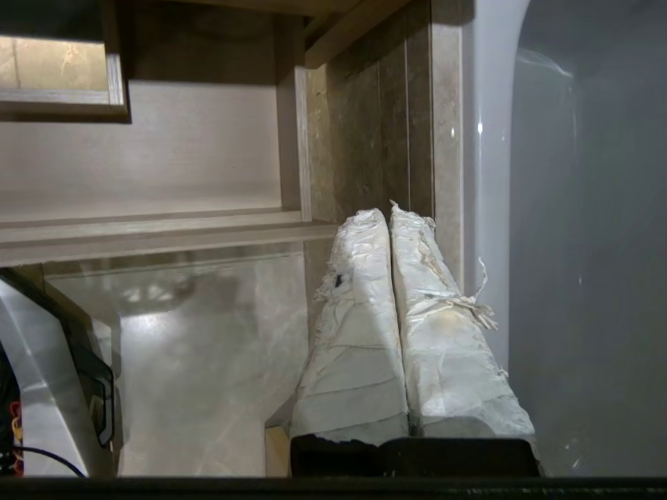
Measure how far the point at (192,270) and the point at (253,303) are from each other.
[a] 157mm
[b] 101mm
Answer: [a]
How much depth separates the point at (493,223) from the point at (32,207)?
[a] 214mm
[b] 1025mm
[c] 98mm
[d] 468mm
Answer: [c]
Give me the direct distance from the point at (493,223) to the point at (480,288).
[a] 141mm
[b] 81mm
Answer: [b]
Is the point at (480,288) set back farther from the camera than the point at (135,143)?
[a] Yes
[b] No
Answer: [b]
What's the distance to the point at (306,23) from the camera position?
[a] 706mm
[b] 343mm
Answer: [a]
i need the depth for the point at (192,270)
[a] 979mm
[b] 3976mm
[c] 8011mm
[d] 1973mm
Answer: [a]
